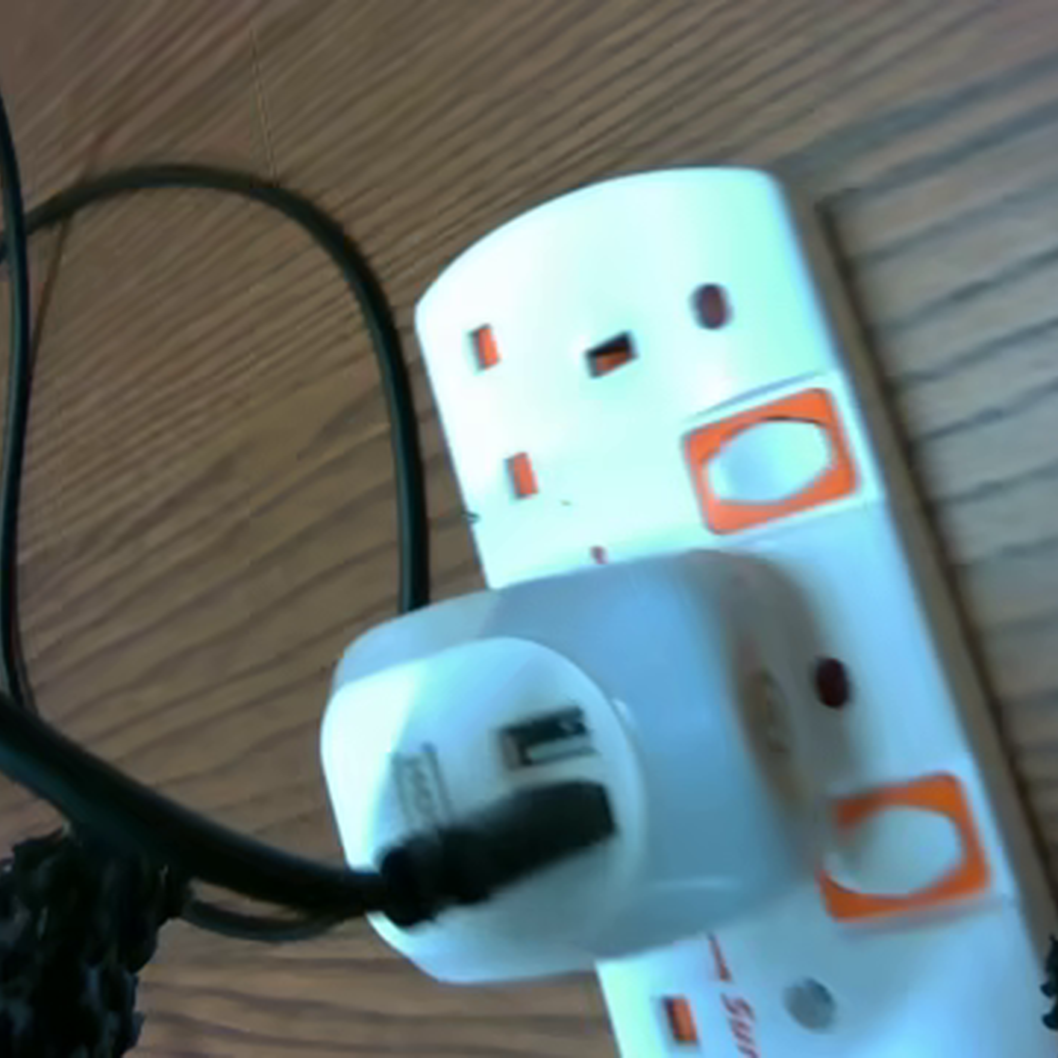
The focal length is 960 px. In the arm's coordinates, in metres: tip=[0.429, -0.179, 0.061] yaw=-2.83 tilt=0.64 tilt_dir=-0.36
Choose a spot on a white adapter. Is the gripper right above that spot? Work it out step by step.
White adapter: pixel (565, 768)
Where the gripper would land: (661, 842)
Error right in the picture ≈ -0.013 m
Error up in the picture ≈ 0.006 m
Picture right, in the arm's axes = (cos(yaw), sin(yaw)) = (cos(-2.83), sin(-2.83)) = (-0.952, -0.307)
Picture up, in the arm's axes = (-sin(yaw), cos(yaw)) = (0.307, -0.952)
Move = error right × picture right + error up × picture up = -0.013 × (-0.952, -0.307) + 0.006 × (0.307, -0.952) = (0.014, -0.002) m
Target = tip + move = (0.429, -0.179) + (0.014, -0.002) = (0.443, -0.181) m
Length of the move = √(0.014² + (-0.002)²) = 0.014 m
Lined up (within 0.02 m)? 0.014 < 0.02, so yes
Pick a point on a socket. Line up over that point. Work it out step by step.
Socket: pixel (686, 383)
Where the gripper would land: (661, 842)
Error right in the picture ≈ -0.014 m, ignoring height (the point only appears right of the landing spot because of the viewpoint)
Error up in the picture ≈ 0.053 m
Picture right, in the arm's axes = (cos(yaw), sin(yaw)) = (cos(-2.83), sin(-2.83)) = (-0.952, -0.307)
Picture up, in the arm's axes = (-sin(yaw), cos(yaw)) = (0.307, -0.952)
Move = error right × picture right + error up × picture up = -0.014 × (-0.952, -0.307) + 0.053 × (0.307, -0.952) = (0.030, -0.046) m
Target = tip + move = (0.429, -0.179) + (0.030, -0.046) = (0.459, -0.225) m
Length of the move = √(0.030² + (-0.046)²) = 0.055 m
Lined up before the move (within 0.02 m)? 0.055 ≥ 0.02, so no
